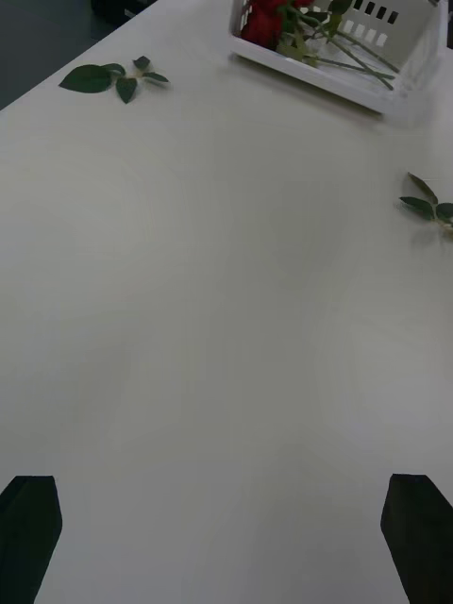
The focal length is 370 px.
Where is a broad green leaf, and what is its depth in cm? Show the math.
Location: (85, 78)
Endpoints: (63, 79), (110, 79)
Size in pixels = 110 - 63 = 47 px
Actual size ~ 6.8 cm
Distance from the camera = focal length * actual size / size in pixels = 370 * 6.8 / 47 = 53.5 cm
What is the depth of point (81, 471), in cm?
30.2
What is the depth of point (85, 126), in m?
0.505
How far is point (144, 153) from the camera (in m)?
0.501
